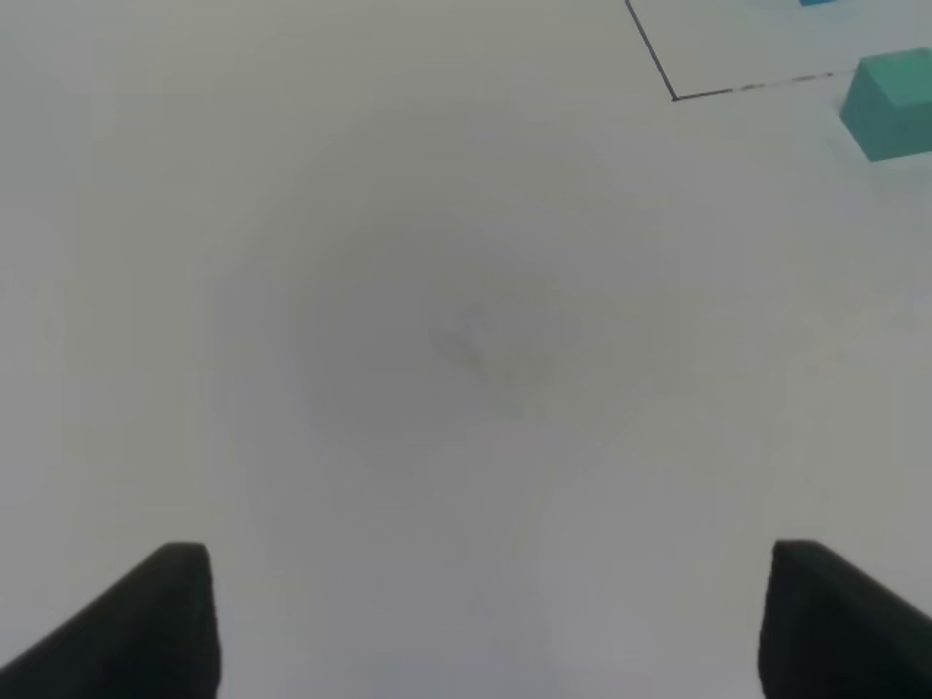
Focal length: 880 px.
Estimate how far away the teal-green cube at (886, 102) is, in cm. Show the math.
Real span: about 5.7 cm
Opposite edges: (886, 54), (886, 159)
Apparent span = 159 - 54 = 105 px
Distance from the camera = focal length * real span / apparent span = 880 * 5.7 / 105 = 47.8 cm
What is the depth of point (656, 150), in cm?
49.4
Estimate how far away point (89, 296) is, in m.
0.455
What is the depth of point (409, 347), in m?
0.426
